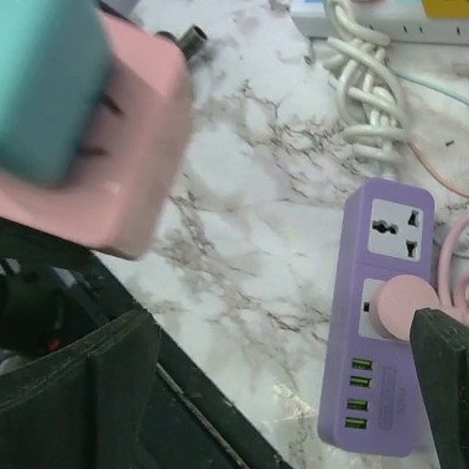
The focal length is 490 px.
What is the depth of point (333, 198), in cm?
37.1
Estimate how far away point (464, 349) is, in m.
0.106
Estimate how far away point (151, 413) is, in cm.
38.0
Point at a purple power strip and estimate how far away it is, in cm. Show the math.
Pixel: (370, 400)
Opposite edges: (366, 453), (396, 181)
Size in pixels = sqrt((396 - 366)^2 + (453 - 181)^2) = 274 px
Physical size: about 15.7 cm
Distance from the camera = focal length * physical size / size in pixels = 490 * 15.7 / 274 = 28.1 cm
